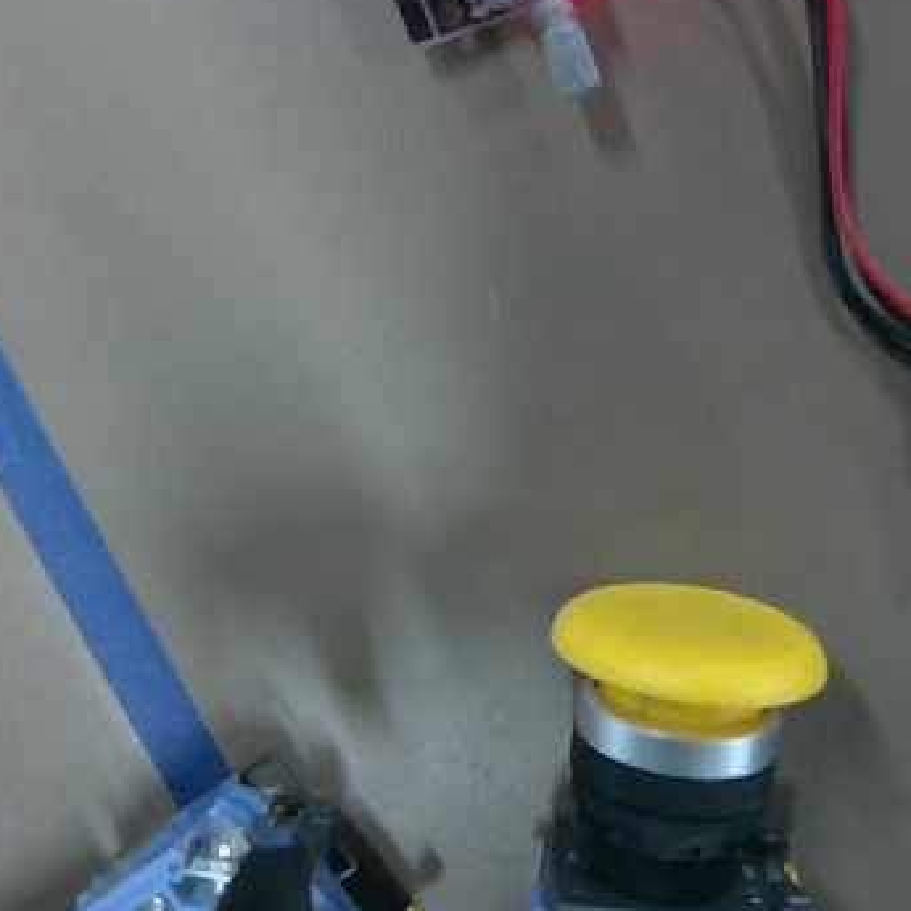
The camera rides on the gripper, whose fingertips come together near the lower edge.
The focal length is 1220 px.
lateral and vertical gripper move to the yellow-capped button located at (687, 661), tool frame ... right: 0.2 cm, then up: 2.6 cm
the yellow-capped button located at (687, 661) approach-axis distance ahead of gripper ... 0.6 cm
